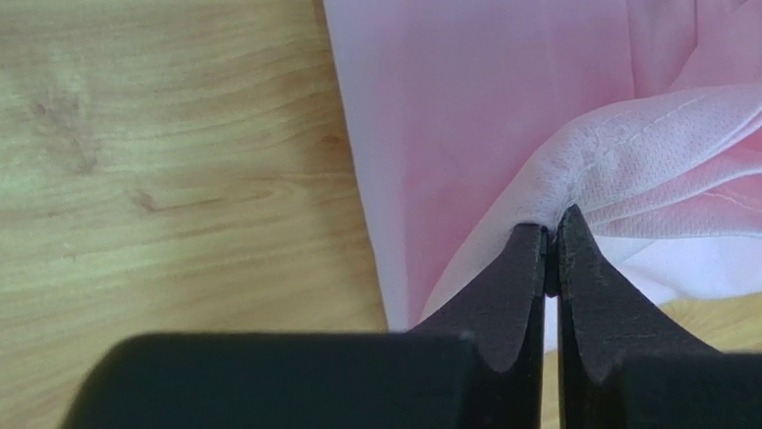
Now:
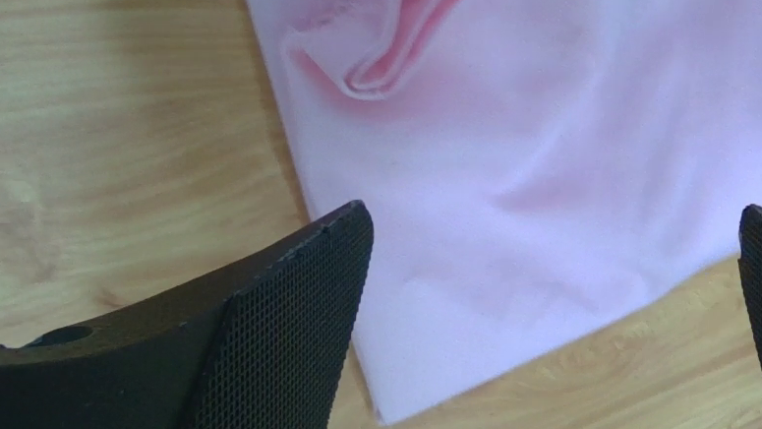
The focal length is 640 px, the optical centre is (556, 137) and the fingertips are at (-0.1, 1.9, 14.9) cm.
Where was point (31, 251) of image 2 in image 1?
[75, 142]
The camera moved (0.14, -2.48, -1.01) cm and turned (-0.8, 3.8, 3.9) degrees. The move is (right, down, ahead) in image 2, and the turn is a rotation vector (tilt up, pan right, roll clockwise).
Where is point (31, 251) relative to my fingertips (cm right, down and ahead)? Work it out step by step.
Same point in image 1: (75, 142)
Lens distortion: small
Without the rotation = (75, 142) rotated by (0.8, -3.8, -3.9) degrees = (6, 169)
Disparity in y = 169 - 251 = -82 px
Pixels from centre = 169 - 137 = 32 px
Depth = (focal length * move down - pixels from centre * move ahead) / disparity = (640 * (-2.48) - 32 * (-1.01)) / (-82) = (-1587.2 - (-32.32)) / (-82) = -1554.88 / (-82) = 19.0 cm
Right of the camera: about -15.8 cm
Down from the camera: about 3.4 cm
Offset = (right, down, depth) - fingertips = (-15.8, 3.4, 19.0) - (-0.1, 1.9, 14.9) = (-15.7, 1.5, 4.1) cm
Between the fingers? no
